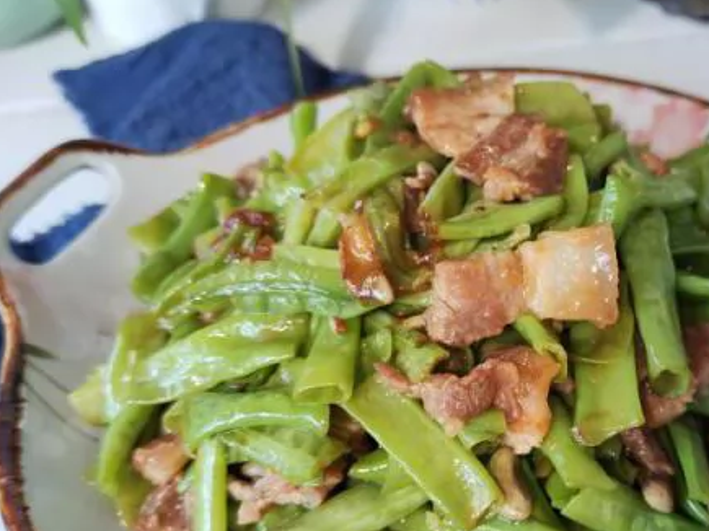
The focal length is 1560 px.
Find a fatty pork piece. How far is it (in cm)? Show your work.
Position in the image: (527, 285)
Edges: (427, 310), (616, 264)
Apparent size = sqrt((616 - 427)^2 + (310 - 264)^2) = 195 px
Actual size: about 4.3 cm
Depth = focal length * actual size / apparent size = 1560 * 4.3 / 195 = 34.4 cm
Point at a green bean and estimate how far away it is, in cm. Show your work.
Position in the image: (269, 290)
Edges: (160, 308), (369, 303)
Apparent size = sqrt((369 - 160)^2 + (308 - 303)^2) = 209 px
Actual size: about 4.9 cm
Depth = focal length * actual size / apparent size = 1560 * 4.9 / 209 = 36.6 cm
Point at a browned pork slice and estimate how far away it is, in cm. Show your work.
Position in the image: (489, 391)
Edges: (382, 378), (548, 398)
Apparent size = sqrt((548 - 382)^2 + (398 - 378)^2) = 167 px
Actual size: about 3.7 cm
Depth = focal length * actual size / apparent size = 1560 * 3.7 / 167 = 34.6 cm
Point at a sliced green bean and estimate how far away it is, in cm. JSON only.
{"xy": [323, 530], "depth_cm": 35.0}
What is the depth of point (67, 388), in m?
0.395
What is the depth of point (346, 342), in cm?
35.4
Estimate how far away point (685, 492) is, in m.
0.357
